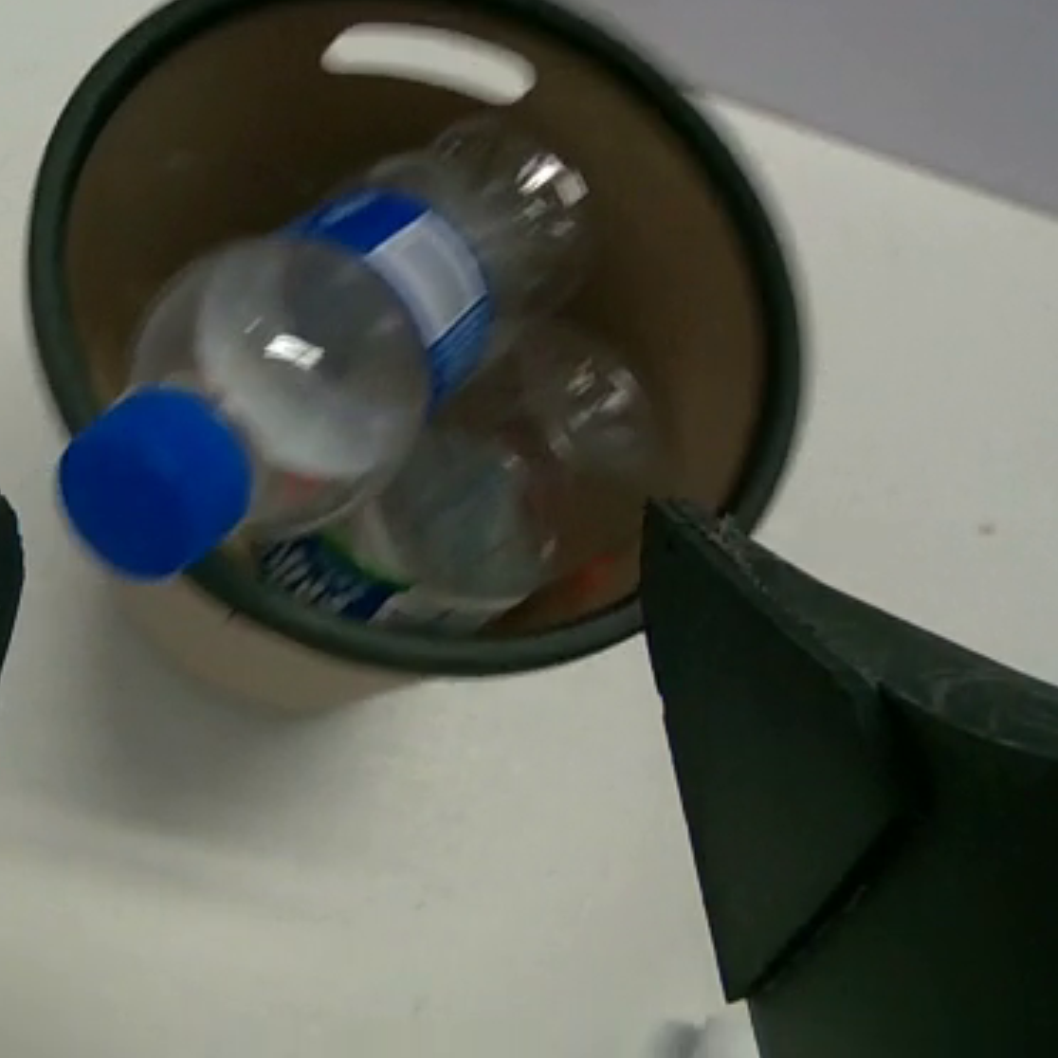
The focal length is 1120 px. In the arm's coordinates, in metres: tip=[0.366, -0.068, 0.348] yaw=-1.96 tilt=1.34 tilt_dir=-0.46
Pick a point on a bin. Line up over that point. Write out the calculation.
Bin: at (732, 314)
Where the gripper would land: (139, 781)
Offset right in the picture ≈ 0.134 m
Offset up in the picture ≈ 0.101 m
Picture right, in the arm's axes = (cos(yaw), sin(yaw)) = (cos(-1.96), sin(-1.96)) = (-0.379, -0.925)
Picture up, in the arm's axes = (-sin(yaw), cos(yaw)) = (0.925, -0.379)
Move = offset right × picture right + offset up × picture up = 0.134 × (-0.379, -0.925) + 0.101 × (0.925, -0.379) = (0.043, -0.162) m
Target = tip + move = (0.366, -0.068) + (0.043, -0.162) = (0.409, -0.230) m
Distance to move = √(0.043² + (-0.162)²) = 0.168 m
Lined up already (within 0.02 m)? 0.168 ≥ 0.02, so no
